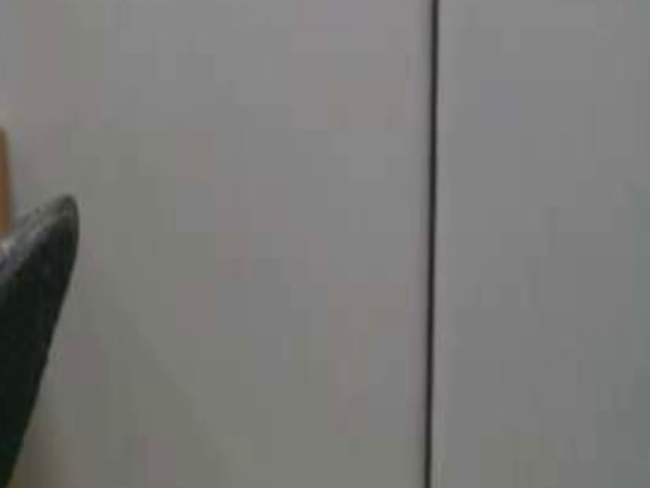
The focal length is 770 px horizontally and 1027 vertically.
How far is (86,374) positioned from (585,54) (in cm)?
69.9

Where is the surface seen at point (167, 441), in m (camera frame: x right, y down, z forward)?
(-0.210, 0.196, 1.035)

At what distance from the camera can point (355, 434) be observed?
0.986m

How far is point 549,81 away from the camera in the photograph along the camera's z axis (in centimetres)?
86.0

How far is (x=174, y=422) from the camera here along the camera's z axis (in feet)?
3.373

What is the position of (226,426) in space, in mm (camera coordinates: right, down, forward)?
(-130, 179, 1016)

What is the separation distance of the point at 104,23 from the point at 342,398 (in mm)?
460

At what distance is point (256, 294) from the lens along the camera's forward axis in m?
0.974

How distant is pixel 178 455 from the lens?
1036 mm

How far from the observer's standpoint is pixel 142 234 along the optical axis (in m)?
0.984

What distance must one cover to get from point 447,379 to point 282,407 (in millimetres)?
213

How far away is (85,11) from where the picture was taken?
0.947 metres

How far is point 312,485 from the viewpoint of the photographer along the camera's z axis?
101.1 cm

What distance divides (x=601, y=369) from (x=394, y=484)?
27.6 centimetres

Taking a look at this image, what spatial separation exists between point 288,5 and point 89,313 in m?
0.403

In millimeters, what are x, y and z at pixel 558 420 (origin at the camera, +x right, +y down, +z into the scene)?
(280, 159, 931)

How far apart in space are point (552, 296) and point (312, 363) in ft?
0.982

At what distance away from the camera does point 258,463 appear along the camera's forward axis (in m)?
1.018
